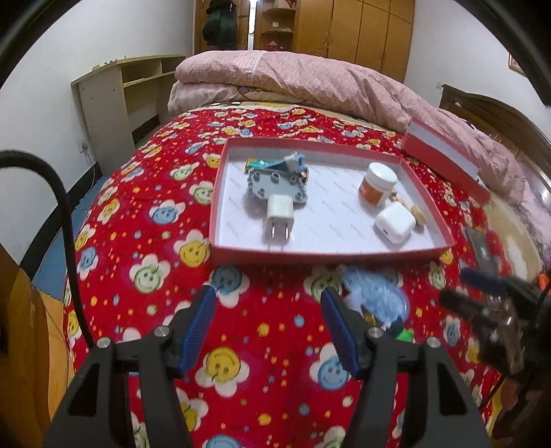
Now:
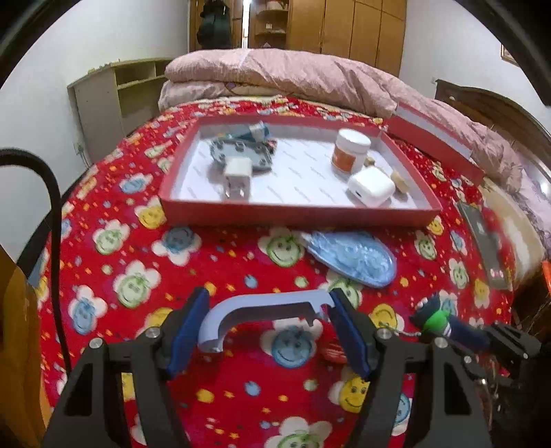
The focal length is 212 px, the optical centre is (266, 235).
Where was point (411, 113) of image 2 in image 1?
[423, 130]
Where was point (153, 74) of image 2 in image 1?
[159, 72]
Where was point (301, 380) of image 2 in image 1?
[341, 398]
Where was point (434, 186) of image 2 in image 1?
[446, 213]
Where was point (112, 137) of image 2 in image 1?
[118, 136]
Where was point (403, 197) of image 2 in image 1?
[421, 230]
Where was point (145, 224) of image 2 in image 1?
[186, 261]
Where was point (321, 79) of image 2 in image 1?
[335, 87]
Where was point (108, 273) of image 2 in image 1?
[154, 314]
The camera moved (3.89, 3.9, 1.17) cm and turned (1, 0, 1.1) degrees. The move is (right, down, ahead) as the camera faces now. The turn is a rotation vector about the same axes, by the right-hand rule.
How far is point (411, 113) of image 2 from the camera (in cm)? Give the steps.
Same point in image 1: (423, 130)
Lens distortion: too large to triangulate
Depth ~ 42.4 cm
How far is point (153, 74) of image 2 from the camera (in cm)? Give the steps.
Same point in image 1: (159, 72)
Lens distortion: too large to triangulate
Depth ~ 109.4 cm
